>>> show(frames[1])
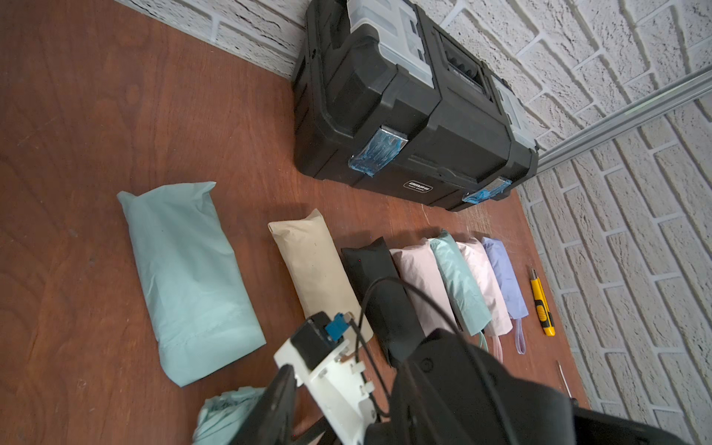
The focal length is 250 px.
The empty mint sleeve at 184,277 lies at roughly 23 cm from the camera.
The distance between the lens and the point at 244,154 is 34 cm.
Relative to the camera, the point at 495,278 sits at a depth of 50 cm.
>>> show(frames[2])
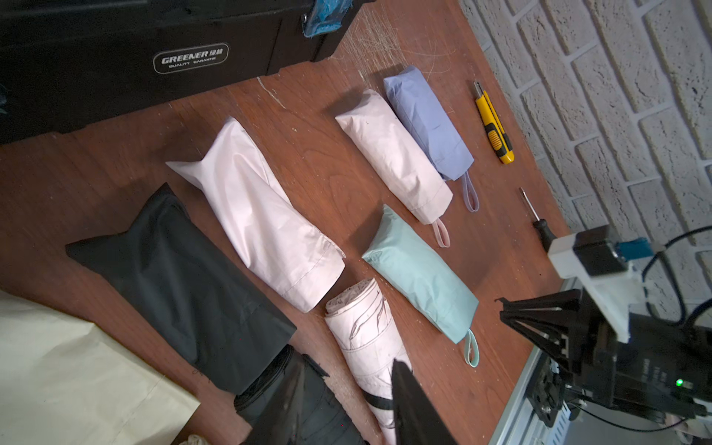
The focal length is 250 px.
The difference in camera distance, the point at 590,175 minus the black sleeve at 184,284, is 36 cm.
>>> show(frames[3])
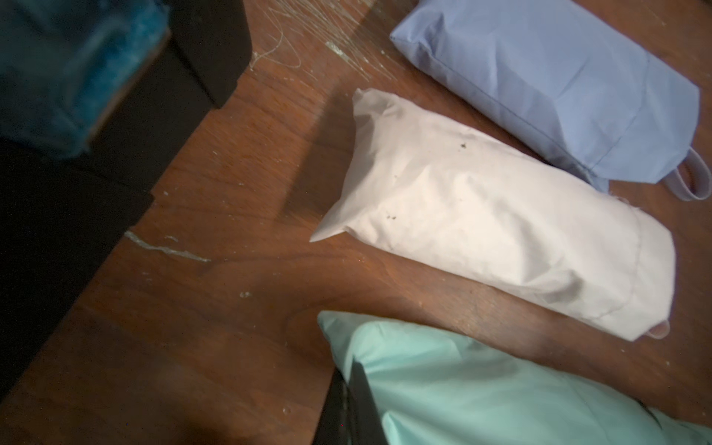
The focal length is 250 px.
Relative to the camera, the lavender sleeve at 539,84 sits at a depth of 13 cm.
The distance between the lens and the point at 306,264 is 14 cm.
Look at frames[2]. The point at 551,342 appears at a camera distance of 28 cm.
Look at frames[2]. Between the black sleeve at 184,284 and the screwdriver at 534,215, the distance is 61 cm.
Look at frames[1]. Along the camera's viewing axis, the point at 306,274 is 29 cm out.
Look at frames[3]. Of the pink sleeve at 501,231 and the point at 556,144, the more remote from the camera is the point at 556,144.
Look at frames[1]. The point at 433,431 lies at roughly 6 cm from the camera.
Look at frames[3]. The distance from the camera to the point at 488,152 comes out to 12 cm.
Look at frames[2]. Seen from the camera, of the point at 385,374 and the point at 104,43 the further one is the point at 385,374.
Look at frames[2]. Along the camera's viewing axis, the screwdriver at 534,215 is 52 cm out.
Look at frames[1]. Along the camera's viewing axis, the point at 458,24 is 41 cm out.
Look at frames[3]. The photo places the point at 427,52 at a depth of 13 cm.
